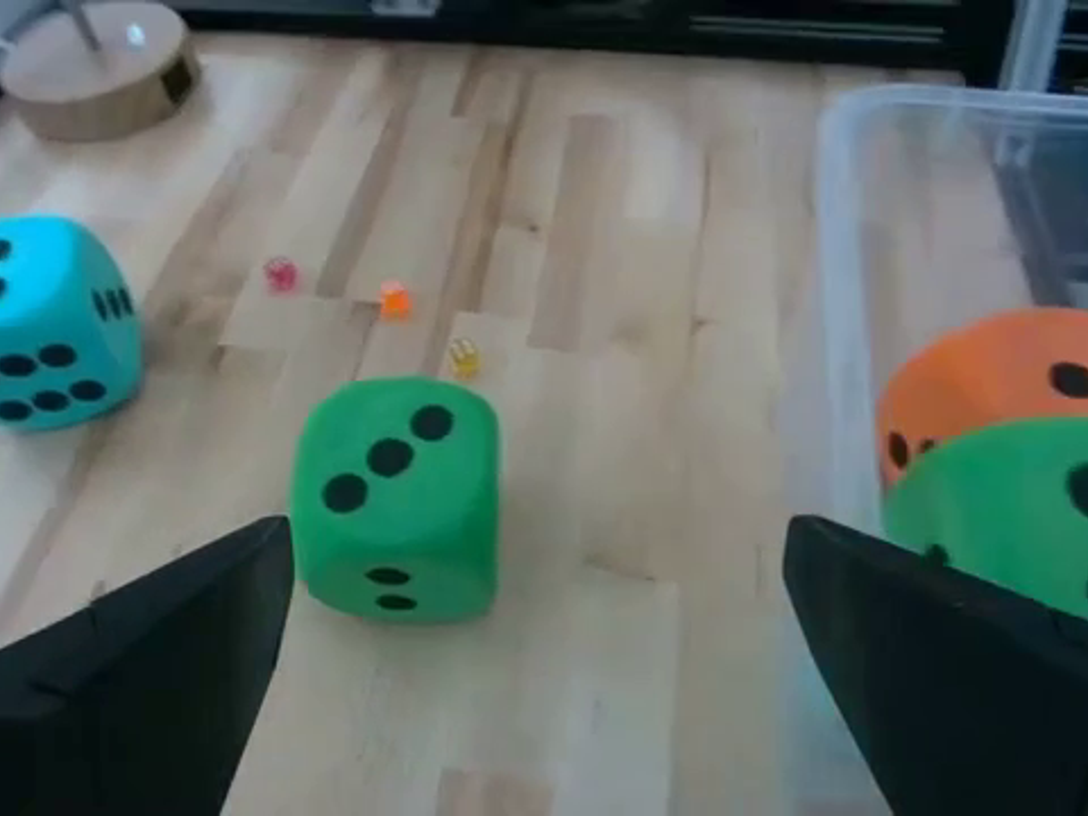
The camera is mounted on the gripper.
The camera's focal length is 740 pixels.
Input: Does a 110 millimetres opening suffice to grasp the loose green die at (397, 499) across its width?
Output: Yes
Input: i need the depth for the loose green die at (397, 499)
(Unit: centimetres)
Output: Approximately 26.6 centimetres.
